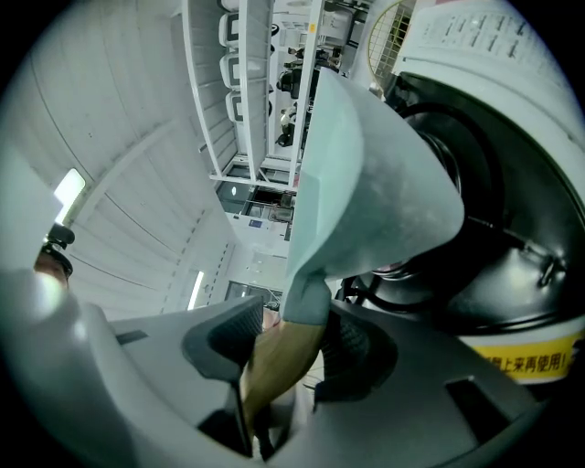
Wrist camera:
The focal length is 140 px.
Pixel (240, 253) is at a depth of 170.7 inches.
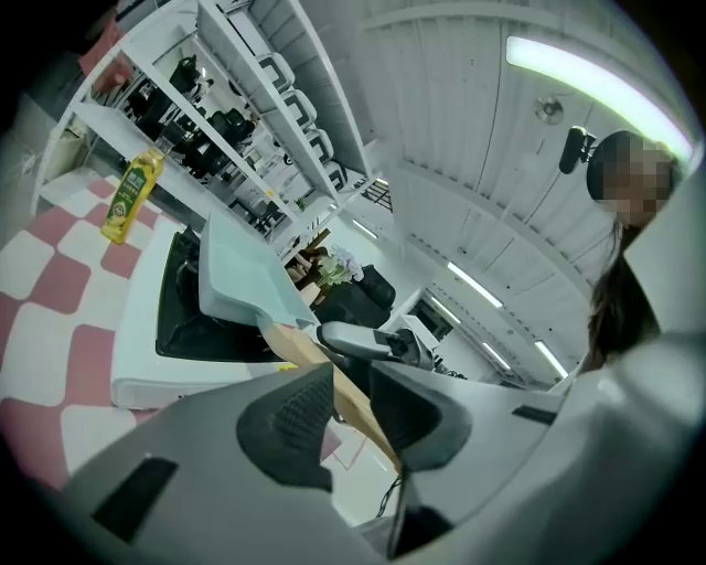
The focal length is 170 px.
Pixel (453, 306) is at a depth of 183.7 inches.
